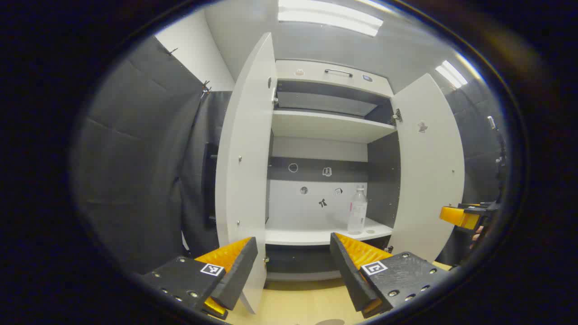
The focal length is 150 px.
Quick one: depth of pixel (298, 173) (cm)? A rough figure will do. 70
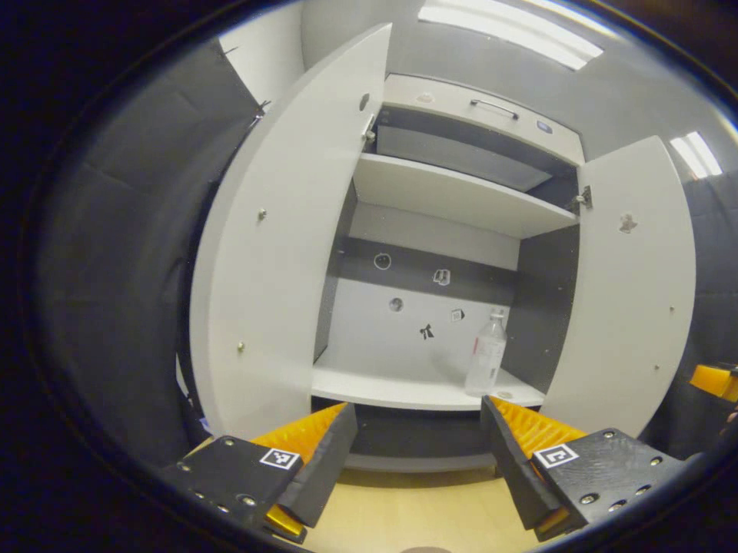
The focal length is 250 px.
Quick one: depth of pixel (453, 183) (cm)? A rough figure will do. 43
